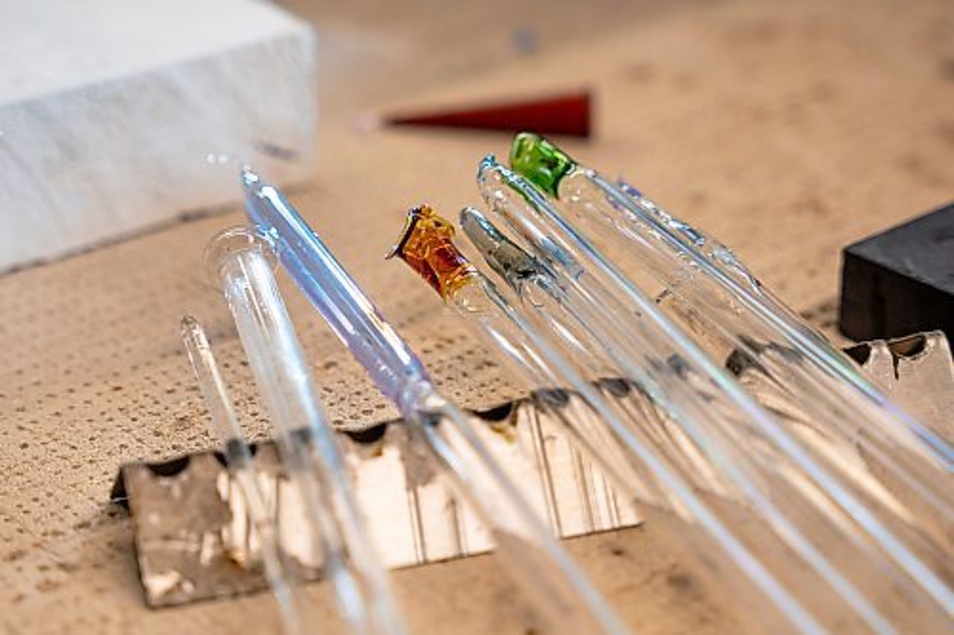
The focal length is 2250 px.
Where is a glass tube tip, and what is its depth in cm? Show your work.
Location: (233, 248)
Edges: (203, 260), (268, 239)
Size in pixels = sqrt((268 - 203)**2 + (260 - 239)**2) = 68 px
True size ~ 1.5 cm
Depth = focal length * true size / size in pixels = 2250 * 1.5 / 68 = 49.6 cm
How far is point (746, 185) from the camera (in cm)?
64.3
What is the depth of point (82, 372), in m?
0.54
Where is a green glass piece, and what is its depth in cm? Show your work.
Location: (539, 161)
Edges: (514, 142), (561, 178)
Size in pixels = sqrt((561 - 514)**2 + (178 - 142)**2) = 59 px
True size ~ 1.4 cm
Depth = focal length * true size / size in pixels = 2250 * 1.4 / 59 = 53.4 cm
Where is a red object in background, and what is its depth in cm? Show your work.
Location: (514, 117)
Edges: (386, 121), (588, 113)
Size in pixels = sqrt((588 - 386)**2 + (121 - 113)**2) = 202 px
True size ~ 6.2 cm
Depth = focal length * true size / size in pixels = 2250 * 6.2 / 202 = 69.1 cm
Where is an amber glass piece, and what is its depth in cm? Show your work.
Location: (434, 252)
Edges: (409, 212), (458, 286)
Size in pixels = sqrt((458 - 409)**2 + (286 - 212)**2) = 89 px
True size ~ 2.0 cm
Depth = focal length * true size / size in pixels = 2250 * 2.0 / 89 = 50.6 cm
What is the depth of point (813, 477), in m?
0.43
